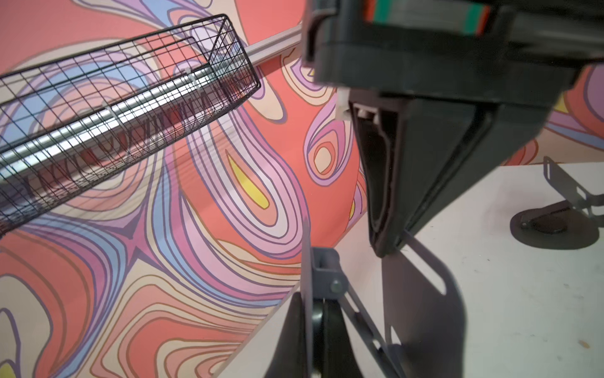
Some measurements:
Please determine how far apart the surface at 299,230 and the surface at 181,185 are. (in m)
About 0.281 m apart.

Is the separation between the surface at 246,180 and the camera under 0.75 m? Answer yes or no.
yes

Between the surface at 62,134 and the surface at 411,79, what's closest to the camera?
The surface at 411,79 is the nearer one.

Does the camera see the surface at 181,185 from a shorter distance than the surface at 299,230? Answer yes or no.
yes

please estimate depth for the surface at 134,108
(in m)
0.356 m, roughly.

